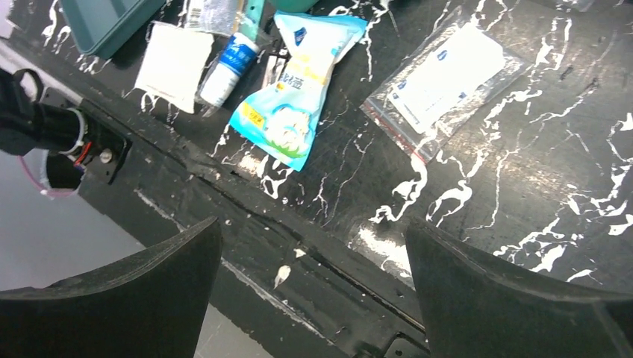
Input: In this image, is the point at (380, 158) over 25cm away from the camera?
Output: yes
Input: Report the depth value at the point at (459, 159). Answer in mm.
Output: approx. 296mm
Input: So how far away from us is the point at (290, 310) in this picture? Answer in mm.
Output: approx. 347mm
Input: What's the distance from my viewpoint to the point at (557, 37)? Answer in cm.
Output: approx. 27.2cm
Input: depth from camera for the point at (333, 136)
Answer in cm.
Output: approx. 33.8cm
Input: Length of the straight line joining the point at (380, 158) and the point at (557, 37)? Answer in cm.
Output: approx. 18.0cm
